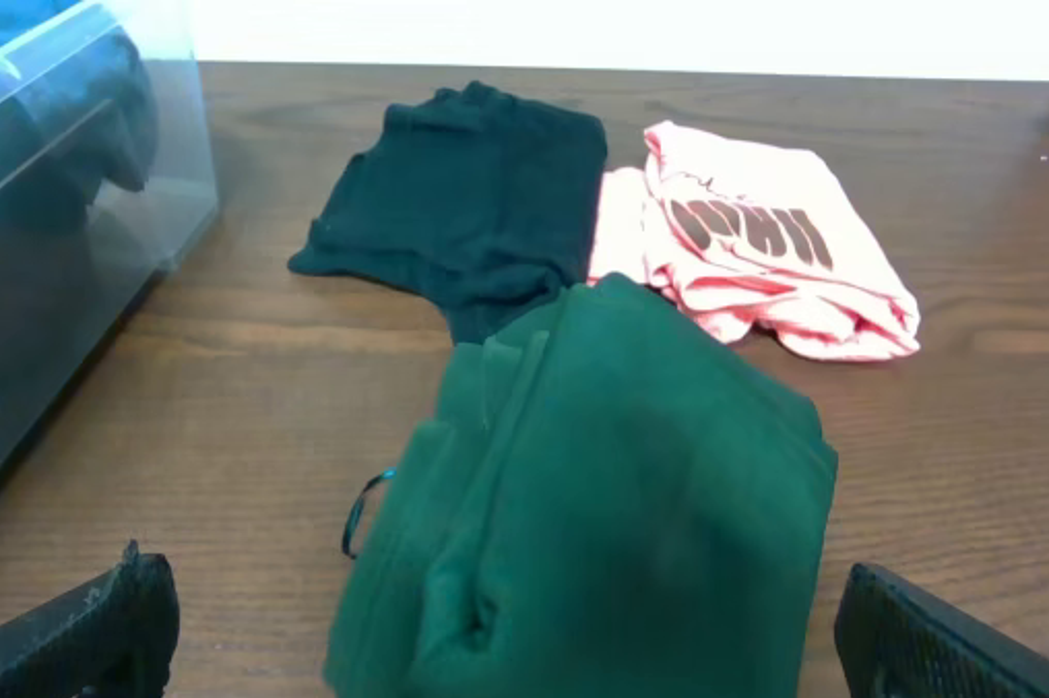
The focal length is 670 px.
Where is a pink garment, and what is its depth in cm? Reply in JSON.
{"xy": [729, 228], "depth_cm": 32.2}
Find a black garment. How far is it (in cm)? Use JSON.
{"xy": [455, 219], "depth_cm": 36.4}
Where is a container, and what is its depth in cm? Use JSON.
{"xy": [32, 174], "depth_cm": 24.3}
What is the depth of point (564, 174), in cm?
39.7
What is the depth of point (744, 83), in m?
0.559
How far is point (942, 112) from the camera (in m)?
0.536
